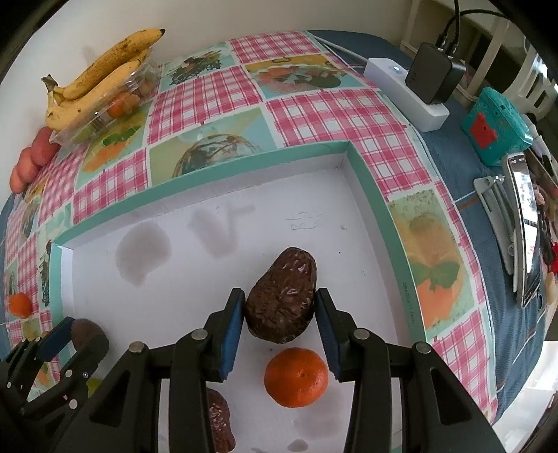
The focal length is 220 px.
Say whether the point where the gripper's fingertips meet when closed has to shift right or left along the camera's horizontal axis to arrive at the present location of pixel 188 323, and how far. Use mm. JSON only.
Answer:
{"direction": "left", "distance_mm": 63}

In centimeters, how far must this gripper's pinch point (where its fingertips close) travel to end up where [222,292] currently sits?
3.8

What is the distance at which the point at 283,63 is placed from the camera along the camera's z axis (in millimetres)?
208

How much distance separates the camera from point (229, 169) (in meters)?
0.133

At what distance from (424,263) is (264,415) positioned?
0.160 meters

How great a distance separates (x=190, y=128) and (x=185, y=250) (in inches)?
4.63

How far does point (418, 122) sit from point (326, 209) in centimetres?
15.9

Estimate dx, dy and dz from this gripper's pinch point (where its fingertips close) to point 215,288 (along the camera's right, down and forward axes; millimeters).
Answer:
(-42, -4, 6)

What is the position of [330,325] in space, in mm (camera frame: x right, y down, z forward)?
(22, 37, 84)

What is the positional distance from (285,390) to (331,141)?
0.152m

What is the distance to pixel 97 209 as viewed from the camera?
0.524 ft

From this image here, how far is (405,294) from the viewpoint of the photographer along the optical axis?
0.111 metres

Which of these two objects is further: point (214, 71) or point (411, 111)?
point (214, 71)

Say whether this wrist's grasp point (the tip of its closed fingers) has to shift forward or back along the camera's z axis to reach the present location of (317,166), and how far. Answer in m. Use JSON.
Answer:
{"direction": "forward", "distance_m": 0.020}

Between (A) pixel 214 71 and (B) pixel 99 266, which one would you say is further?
(A) pixel 214 71

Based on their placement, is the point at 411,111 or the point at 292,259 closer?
the point at 292,259

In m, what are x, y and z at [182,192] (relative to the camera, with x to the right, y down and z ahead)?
(-0.069, -0.034, 0.140)

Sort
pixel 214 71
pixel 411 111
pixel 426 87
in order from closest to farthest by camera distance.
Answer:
pixel 426 87
pixel 411 111
pixel 214 71

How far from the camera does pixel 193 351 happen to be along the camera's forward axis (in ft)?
0.216

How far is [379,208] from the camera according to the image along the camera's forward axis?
0.123m

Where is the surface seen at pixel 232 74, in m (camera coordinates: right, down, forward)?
(-0.057, -0.206, 0.204)

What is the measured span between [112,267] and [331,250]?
0.587 feet

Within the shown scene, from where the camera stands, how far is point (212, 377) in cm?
6.4

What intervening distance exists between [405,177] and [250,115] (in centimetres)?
14.8

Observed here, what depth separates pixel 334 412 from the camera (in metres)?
0.107

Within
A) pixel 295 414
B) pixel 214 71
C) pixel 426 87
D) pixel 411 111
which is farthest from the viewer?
pixel 214 71

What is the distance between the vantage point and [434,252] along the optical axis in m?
0.137
